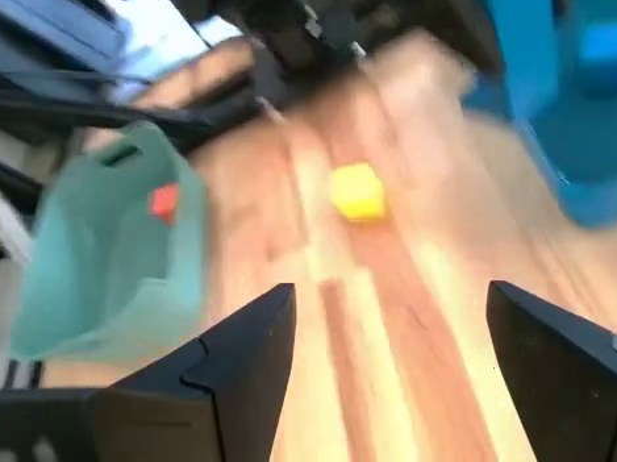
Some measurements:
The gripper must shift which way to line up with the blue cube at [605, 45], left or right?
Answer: That's right.
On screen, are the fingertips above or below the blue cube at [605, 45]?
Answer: The fingertips appear below the blue cube at [605, 45] in the picture.
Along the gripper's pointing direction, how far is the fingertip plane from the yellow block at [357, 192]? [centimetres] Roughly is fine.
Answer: That'd be 21 centimetres.
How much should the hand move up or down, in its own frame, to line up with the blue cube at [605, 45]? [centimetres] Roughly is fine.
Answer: Go 7 centimetres up.
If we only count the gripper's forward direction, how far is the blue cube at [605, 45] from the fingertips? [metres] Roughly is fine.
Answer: 0.21 metres more.
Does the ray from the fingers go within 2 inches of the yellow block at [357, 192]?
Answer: Yes
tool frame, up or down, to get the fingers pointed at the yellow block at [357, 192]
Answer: It's down.
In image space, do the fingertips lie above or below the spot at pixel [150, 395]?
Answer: The fingertips appear above the spot at pixel [150, 395] in the 2D image.
